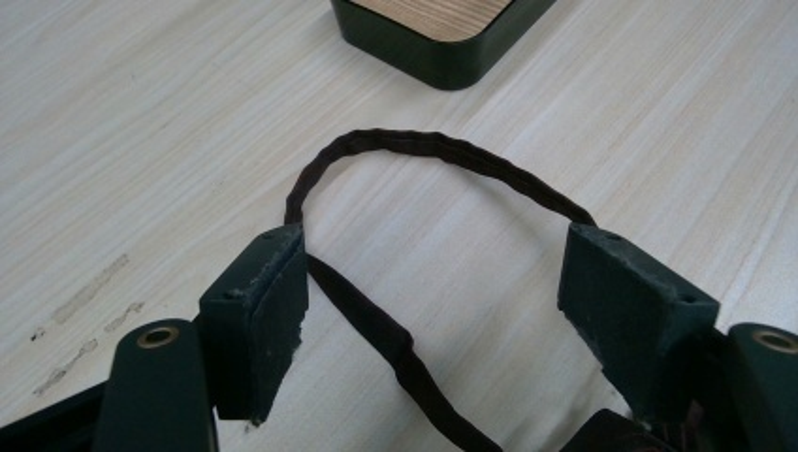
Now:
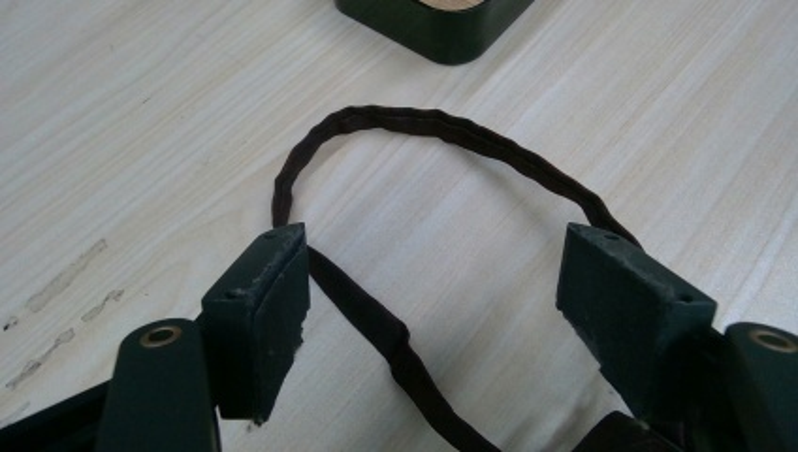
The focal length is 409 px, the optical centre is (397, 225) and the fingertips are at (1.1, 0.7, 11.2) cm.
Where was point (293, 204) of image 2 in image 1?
[303, 221]
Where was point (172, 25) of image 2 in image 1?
[189, 55]
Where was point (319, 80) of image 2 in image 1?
[327, 105]
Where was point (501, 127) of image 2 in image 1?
[497, 148]
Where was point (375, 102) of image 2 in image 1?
[379, 126]
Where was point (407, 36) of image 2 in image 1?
[409, 65]
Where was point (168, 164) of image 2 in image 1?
[186, 184]
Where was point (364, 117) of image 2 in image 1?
[369, 139]
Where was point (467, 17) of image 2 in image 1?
[465, 47]
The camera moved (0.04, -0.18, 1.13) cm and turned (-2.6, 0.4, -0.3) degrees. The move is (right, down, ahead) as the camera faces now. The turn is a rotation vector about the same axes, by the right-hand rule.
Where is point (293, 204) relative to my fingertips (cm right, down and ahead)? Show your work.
Same point in image 1: (303, 221)
Lens distortion: small
With the camera's turn undone = (303, 221) rotated by (2.6, -0.4, 0.3) degrees = (300, 202)
Disparity in x = 300 - 293 = 7 px, too small to triangulate
Depth ≈ 17.5 cm
Right of the camera = (x - centre x) * depth / focal length = (293 - 397) * 17.5 / 409 = -4.4 cm
Down from the camera = (y - centre y) * depth / focal length = (204 - 225) * 17.5 / 409 = -0.9 cm
From the fingertips = (right, down, depth) - fingertips = (-4.4, -0.9, 17.5) - (1.1, 0.7, 11.2) = (-5.5, -1.6, 6.3) cm
Between the fingers? no
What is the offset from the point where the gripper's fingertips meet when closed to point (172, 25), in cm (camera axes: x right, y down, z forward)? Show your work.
Same point in image 1: (189, 55)
Lens distortion: small, but the parallax is too slight for a reliable depth
Depth ≈ 23.2 cm
Right of the camera ≈ -12.9 cm
Down from the camera ≈ -11.5 cm
From the fingertips = (right, down, depth) - fingertips = (-12.9, -11.5, 23.2) - (1.1, 0.7, 11.2) = (-14.0, -12.2, 12.0) cm
Between the fingers? no
